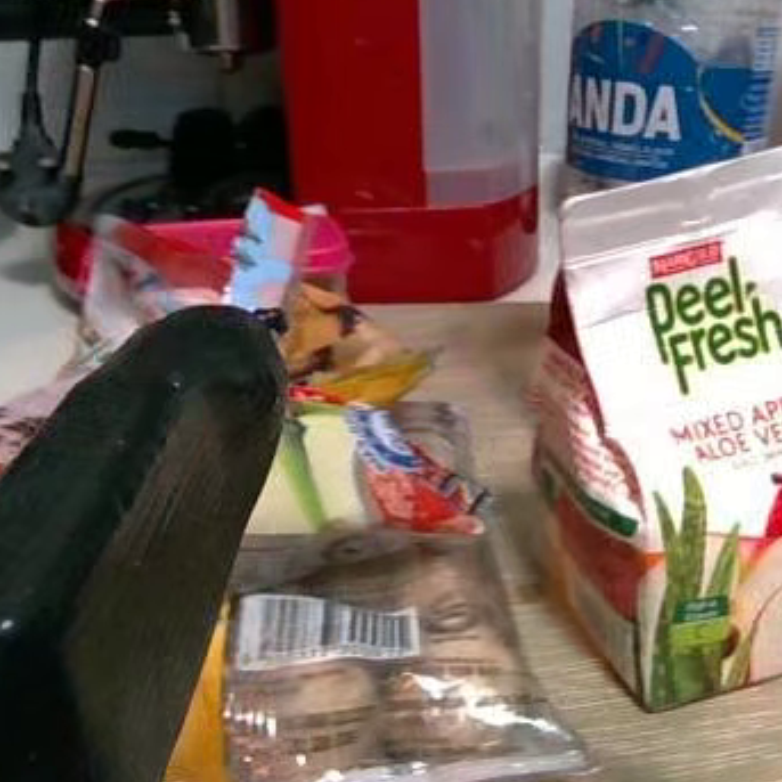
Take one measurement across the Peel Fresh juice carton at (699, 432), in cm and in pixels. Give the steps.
Physical span ≈ 10.9 cm
Edge pixels: (646, 183), (753, 682)
Span in pixels = sqrt((753 - 646)^2 + (682 - 183)^2) = 510 px
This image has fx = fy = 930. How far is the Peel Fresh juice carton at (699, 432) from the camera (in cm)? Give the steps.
Depth = focal length * physical span / span in pixels = 930 * 10.9 / 510 = 19.9 cm
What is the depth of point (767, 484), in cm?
19.7
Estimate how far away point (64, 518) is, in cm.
6.0
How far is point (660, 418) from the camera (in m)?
0.201
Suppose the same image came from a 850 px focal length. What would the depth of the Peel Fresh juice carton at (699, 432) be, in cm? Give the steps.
Depth = focal length * physical span / span in pixels = 850 * 10.9 / 510 = 18.2 cm
